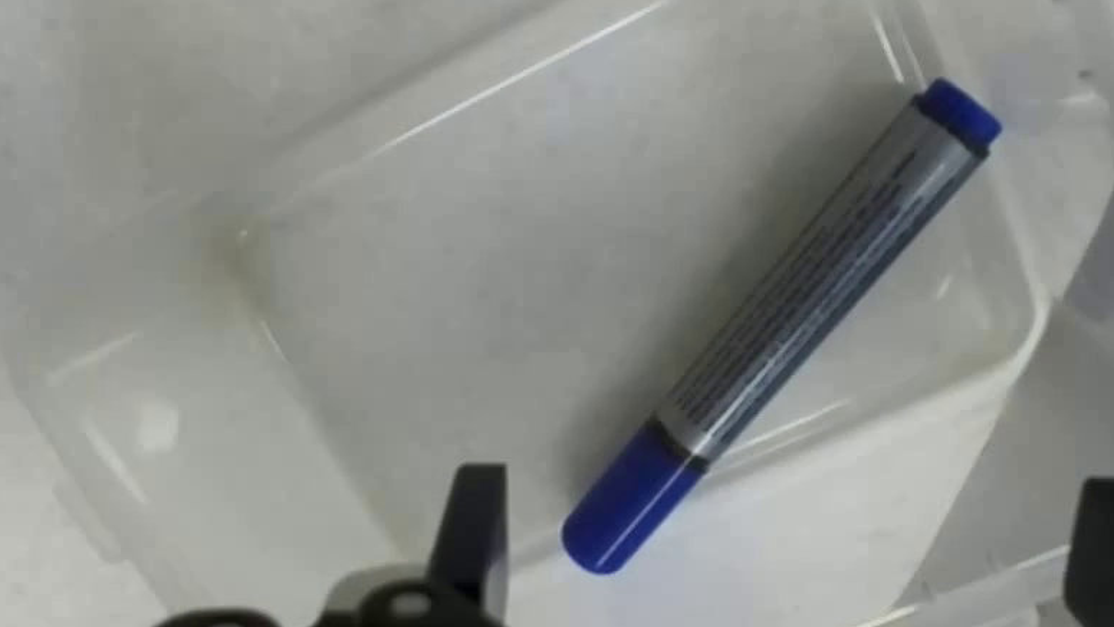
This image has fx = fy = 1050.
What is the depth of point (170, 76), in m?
0.227
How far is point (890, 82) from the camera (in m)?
0.219
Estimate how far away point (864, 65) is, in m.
0.218
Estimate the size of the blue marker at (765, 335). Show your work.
Physical size ~ 13.2 cm
Opposite edges: (570, 557), (974, 100)
Apparent size = sqrt((974 - 570)**2 + (557 - 100)**2) = 610 px
